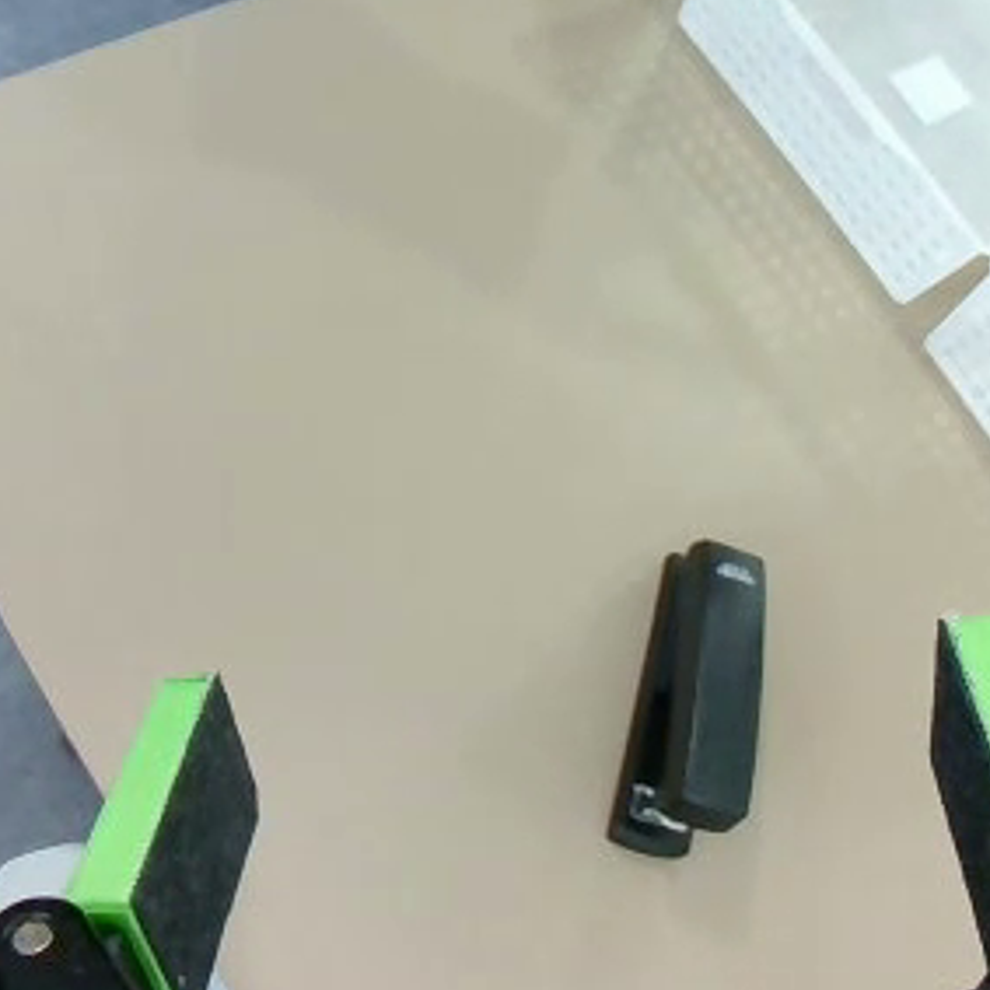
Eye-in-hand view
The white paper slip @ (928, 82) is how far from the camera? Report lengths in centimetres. 69.8 cm
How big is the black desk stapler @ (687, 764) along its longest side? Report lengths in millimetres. 120 mm
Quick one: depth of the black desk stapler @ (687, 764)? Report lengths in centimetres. 41.6 cm
